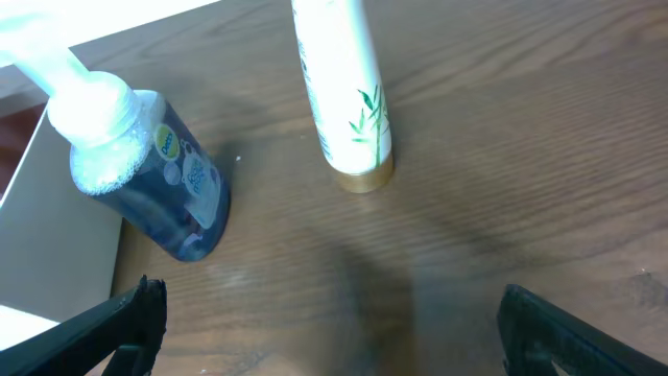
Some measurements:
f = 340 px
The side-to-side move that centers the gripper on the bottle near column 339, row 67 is 4mm right.
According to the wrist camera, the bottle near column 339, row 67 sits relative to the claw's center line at 55mm up.
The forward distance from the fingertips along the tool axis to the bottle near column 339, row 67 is 110mm.
